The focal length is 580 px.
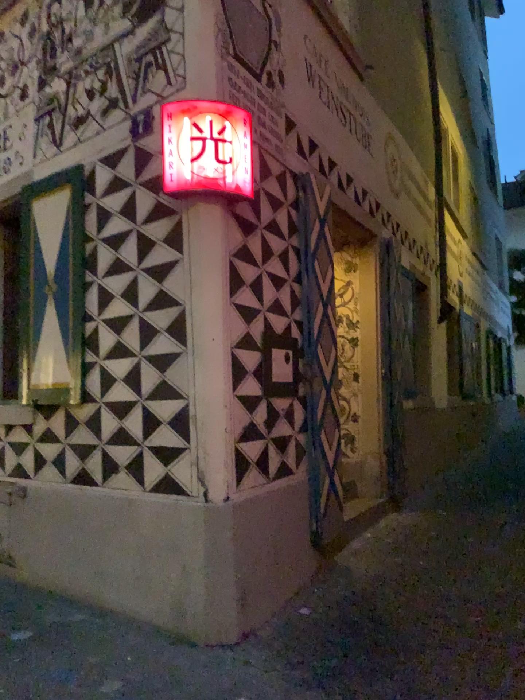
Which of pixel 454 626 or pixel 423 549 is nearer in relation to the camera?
pixel 454 626

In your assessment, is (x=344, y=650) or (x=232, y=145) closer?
(x=344, y=650)

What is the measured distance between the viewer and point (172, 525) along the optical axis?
3.24 meters

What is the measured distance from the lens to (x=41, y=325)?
13.2 feet

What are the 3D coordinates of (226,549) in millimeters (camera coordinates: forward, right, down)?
(3078, -183, 1102)

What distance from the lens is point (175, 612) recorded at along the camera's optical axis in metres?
3.19

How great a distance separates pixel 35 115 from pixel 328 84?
2411mm

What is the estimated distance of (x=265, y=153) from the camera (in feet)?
12.4

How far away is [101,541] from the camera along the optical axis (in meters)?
3.63

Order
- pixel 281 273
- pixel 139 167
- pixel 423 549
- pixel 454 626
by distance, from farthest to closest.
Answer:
pixel 423 549, pixel 281 273, pixel 139 167, pixel 454 626

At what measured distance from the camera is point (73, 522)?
3.84 meters

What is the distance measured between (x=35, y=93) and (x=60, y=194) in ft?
3.23

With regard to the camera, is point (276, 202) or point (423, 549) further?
point (423, 549)

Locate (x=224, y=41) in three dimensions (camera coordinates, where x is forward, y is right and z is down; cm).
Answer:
(342, -22, -178)

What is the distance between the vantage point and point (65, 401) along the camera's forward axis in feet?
13.0

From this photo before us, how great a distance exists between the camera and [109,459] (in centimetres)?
366

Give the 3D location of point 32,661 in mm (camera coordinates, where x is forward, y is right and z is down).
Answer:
(2834, -1119, 1563)

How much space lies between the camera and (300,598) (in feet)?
11.7

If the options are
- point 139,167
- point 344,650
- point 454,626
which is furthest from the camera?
point 139,167

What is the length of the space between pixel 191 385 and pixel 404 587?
193 centimetres

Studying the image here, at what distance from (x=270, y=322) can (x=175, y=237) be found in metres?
0.80

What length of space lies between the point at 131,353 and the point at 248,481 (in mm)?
1061

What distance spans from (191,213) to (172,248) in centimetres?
27
